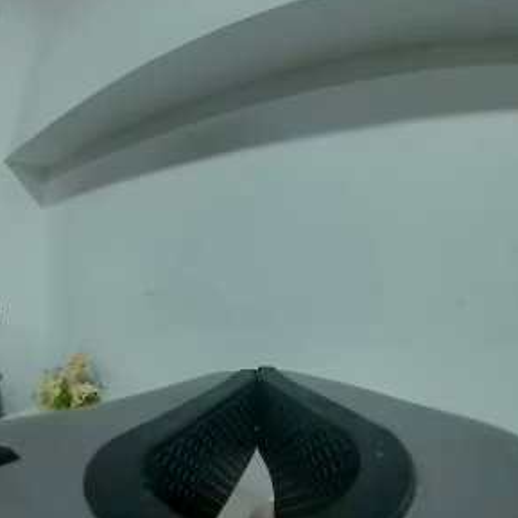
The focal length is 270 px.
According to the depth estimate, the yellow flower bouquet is 52.3 cm from the camera.
